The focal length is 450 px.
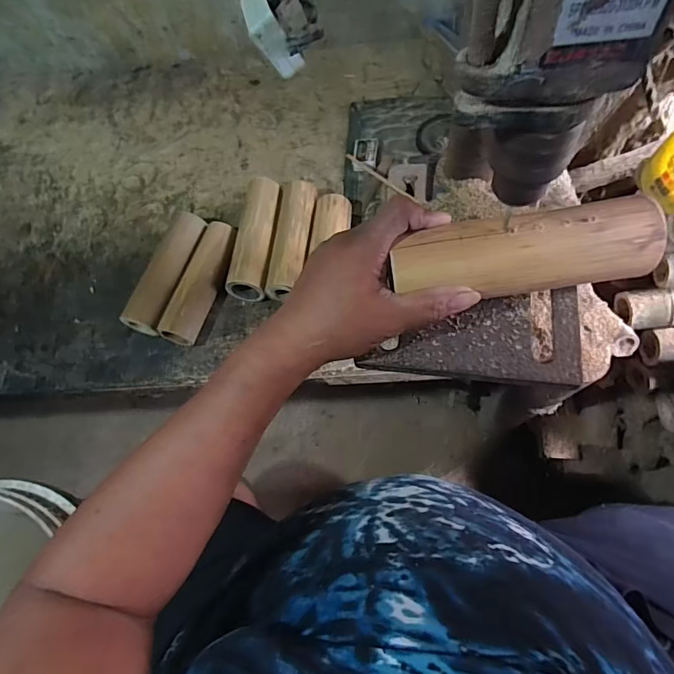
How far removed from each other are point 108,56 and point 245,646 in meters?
1.048

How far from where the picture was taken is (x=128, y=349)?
0.648 meters

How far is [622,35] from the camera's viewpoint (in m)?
0.162

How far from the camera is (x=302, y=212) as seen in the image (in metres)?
0.645

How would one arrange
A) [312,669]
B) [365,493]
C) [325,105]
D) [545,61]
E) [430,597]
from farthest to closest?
[325,105] → [365,493] → [430,597] → [312,669] → [545,61]

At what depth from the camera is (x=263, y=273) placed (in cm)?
61.5

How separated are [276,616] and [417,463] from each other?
29.56 inches

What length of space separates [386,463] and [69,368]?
2.282ft

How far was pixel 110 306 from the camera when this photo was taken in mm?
680

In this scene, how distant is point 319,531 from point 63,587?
19.8cm

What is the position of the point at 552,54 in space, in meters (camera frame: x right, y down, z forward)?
(0.081, -0.106, 0.169)

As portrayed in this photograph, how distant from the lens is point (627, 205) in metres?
0.303

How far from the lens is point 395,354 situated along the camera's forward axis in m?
0.335

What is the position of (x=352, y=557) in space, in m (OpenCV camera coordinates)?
(0.012, 0.174, 0.356)

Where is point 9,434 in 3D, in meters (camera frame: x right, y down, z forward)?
(-0.863, 0.257, 1.189)

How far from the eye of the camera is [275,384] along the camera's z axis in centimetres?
30.6

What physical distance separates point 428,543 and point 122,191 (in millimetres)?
721

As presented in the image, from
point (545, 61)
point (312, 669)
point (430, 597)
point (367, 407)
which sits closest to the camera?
point (545, 61)

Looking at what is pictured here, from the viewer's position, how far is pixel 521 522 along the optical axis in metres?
0.405

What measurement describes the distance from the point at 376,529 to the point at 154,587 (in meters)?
0.172

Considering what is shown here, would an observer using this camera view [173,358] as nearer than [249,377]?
No

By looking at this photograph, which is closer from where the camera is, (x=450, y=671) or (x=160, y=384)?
(x=450, y=671)

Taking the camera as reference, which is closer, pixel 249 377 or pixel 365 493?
pixel 249 377
